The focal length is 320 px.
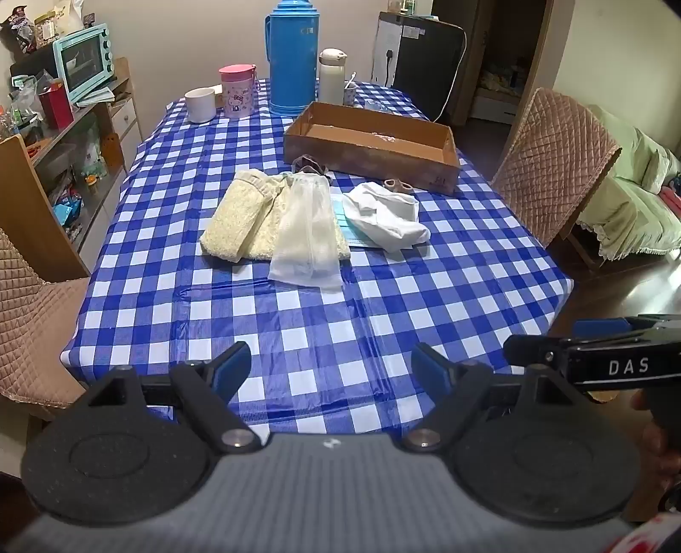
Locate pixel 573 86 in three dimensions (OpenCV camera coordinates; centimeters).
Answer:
(166.8, -126.0, 142.3)

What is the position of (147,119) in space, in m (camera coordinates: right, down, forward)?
(-0.961, -0.787, 1.325)

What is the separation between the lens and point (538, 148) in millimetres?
958

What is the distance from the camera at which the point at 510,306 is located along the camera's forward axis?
0.413 meters

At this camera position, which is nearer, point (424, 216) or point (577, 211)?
point (424, 216)

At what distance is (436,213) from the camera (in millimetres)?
539

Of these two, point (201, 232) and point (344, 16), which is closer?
point (201, 232)

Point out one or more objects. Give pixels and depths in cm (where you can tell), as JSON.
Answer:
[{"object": "soft cloths", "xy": [277, 217], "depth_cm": 43.7}, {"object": "cardboard box", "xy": [370, 147]}]

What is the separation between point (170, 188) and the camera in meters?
0.541

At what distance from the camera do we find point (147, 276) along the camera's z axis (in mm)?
400

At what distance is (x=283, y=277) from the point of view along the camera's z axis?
0.405 meters

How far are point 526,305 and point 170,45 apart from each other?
166.2 cm

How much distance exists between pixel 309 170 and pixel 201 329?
1.040 feet

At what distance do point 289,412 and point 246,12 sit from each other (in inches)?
60.89

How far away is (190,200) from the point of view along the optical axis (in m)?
0.514

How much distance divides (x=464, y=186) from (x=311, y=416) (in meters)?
0.542

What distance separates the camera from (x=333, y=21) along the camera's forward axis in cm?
115.3

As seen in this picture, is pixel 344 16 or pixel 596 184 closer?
pixel 596 184
